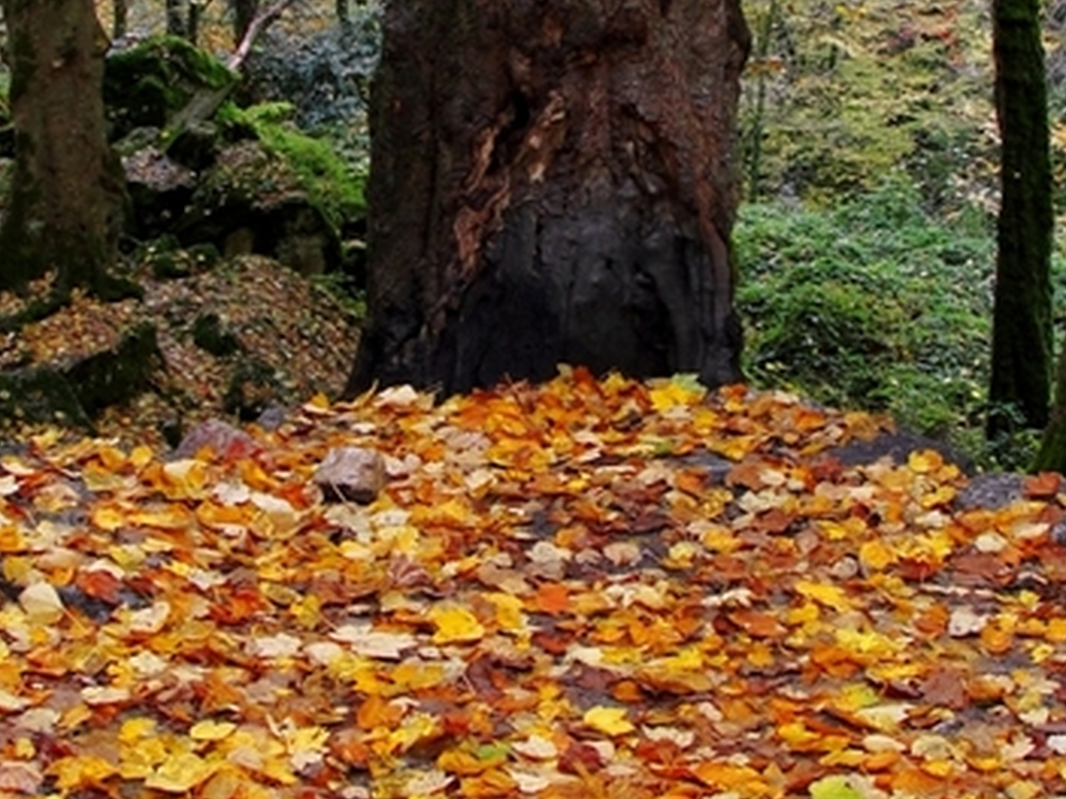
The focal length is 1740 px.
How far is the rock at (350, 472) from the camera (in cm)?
473.4
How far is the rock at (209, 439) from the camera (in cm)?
503.5
